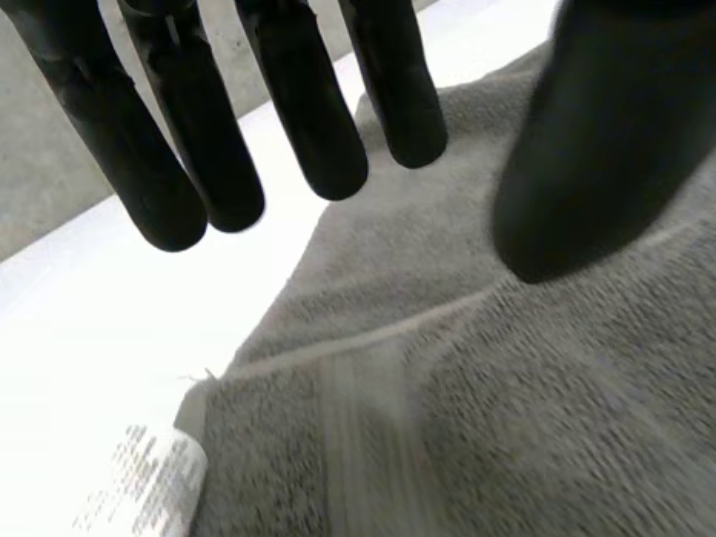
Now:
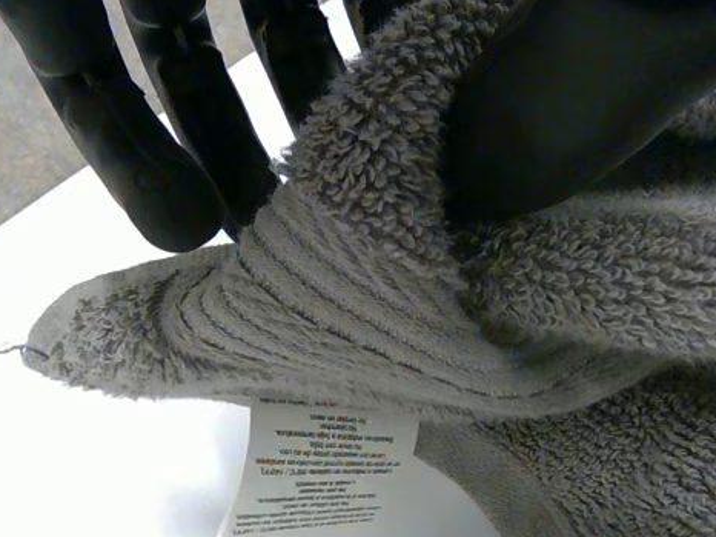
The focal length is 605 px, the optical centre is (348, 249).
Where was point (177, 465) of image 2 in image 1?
out of view
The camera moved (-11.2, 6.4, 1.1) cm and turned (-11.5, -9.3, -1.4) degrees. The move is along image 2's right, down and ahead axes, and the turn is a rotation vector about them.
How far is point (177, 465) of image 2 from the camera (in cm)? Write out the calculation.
Match in image 1: out of view, so can't triangulate
Depth by eye: about 26.0 cm
